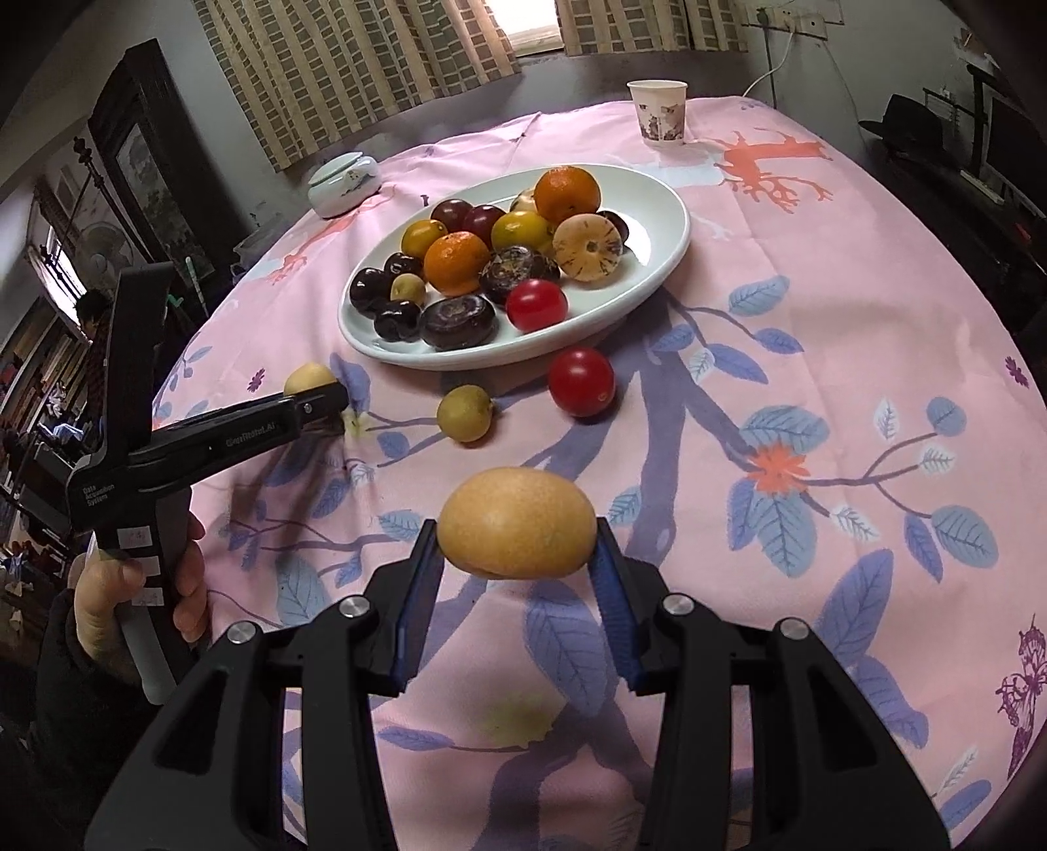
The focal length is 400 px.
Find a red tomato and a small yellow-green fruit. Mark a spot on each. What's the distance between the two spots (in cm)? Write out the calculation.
Red tomato: at (581, 381), depth ≈ 17.0 cm
Small yellow-green fruit: at (465, 413), depth ≈ 18.5 cm
Difference across the image ≈ 5.3 cm
Depth difference = 18.5 - 17.0 = 1.5 cm
Total distance = sqrt(difference across the image^2 + depth difference^2) = sqrt(5.3^2 + 1.5^2) = 5.5 cm
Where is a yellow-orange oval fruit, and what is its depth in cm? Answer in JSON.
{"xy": [517, 524], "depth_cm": 9.5}
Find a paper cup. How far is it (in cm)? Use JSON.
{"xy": [658, 110], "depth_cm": 33.1}
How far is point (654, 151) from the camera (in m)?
0.361
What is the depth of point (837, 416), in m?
0.139
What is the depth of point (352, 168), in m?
0.519
